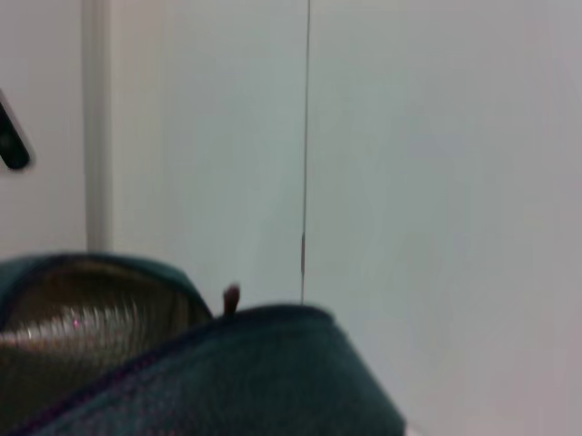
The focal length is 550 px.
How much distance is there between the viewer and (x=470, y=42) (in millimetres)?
370

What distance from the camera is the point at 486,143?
37.4 centimetres

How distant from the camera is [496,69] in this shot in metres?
0.36

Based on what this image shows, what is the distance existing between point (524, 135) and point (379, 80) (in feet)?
0.40

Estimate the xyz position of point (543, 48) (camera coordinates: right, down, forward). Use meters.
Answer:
(0.149, -0.104, 0.337)

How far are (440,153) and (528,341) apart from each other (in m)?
0.14

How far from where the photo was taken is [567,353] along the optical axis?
1.182ft

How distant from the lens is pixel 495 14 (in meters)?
0.35

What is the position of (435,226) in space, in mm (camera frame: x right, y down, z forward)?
(104, 5, 414)

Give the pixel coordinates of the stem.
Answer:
[232,296]

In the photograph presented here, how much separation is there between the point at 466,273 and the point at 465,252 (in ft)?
0.05

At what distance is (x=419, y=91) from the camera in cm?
40.4

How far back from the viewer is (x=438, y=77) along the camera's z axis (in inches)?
15.38

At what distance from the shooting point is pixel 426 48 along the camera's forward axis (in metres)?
0.39

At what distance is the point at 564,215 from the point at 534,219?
0.02 metres
